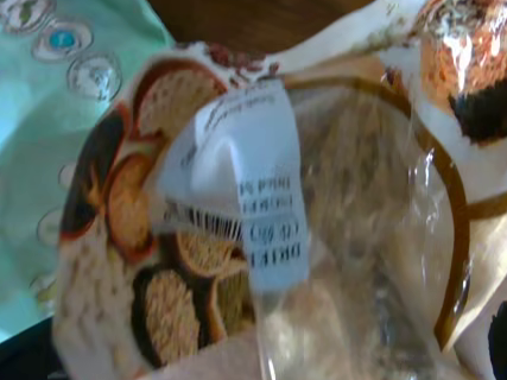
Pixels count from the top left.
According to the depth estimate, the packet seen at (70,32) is 4 inches from the camera.
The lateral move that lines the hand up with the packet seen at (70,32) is 2 inches to the left.
